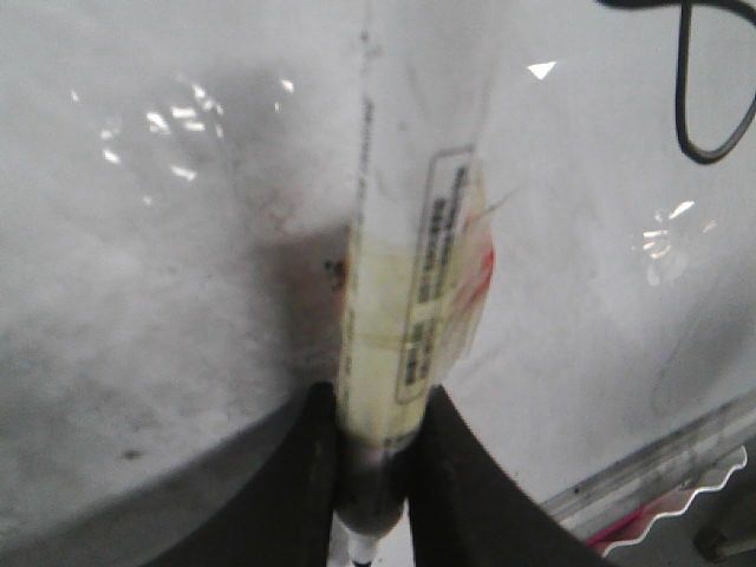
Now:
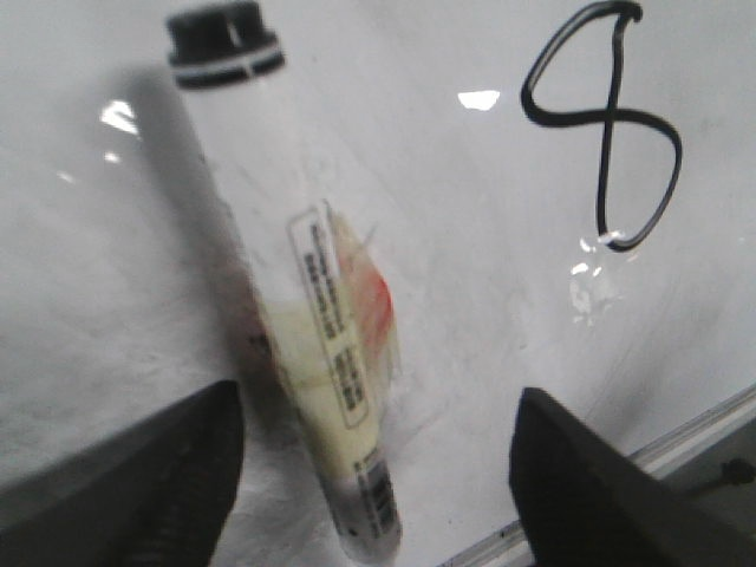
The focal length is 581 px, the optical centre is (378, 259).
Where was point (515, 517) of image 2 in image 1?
[592, 472]
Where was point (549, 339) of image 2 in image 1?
[623, 269]
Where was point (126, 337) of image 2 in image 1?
[140, 243]
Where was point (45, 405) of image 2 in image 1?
[55, 318]
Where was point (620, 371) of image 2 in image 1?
[706, 310]
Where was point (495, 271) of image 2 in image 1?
[557, 184]
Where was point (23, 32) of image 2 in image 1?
out of view
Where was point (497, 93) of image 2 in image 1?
out of view
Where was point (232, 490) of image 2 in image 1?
on the gripper
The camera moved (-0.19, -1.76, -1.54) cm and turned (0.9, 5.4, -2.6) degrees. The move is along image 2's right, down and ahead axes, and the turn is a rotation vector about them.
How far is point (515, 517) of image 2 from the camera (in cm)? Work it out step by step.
Same point in image 1: (592, 472)
Lens distortion: small
Without the rotation = (592, 472) rotated by (-0.9, -5.4, 2.6) degrees = (523, 484)
Disparity in y = 484 - 517 = -33 px
Pixels from centre = 484 - 259 = 225 px
Depth = (focal length · move down - pixels from centre · move ahead) / disparity = (581 · (-1.76) - 225 · (-1.54)) / (-33) = (-1022.56 - (-346.5)) / (-33) = -676.06 / (-33) = 20.5 cm
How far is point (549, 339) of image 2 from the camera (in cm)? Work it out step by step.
Same point in image 1: (623, 269)
Lens distortion: small
Without the rotation = (623, 269) rotated by (-0.9, -5.4, 2.6) degrees = (560, 287)
Disparity in y = 287 - 339 = -52 px
Pixels from centre = 287 - 259 = 28 px
Depth = (focal length · move down - pixels from centre · move ahead) / disparity = (581 · (-1.76) - 28 · (-1.54)) / (-52) = (-1022.56 - (-43.12)) / (-52) = -979.44 / (-52) = 18.8 cm
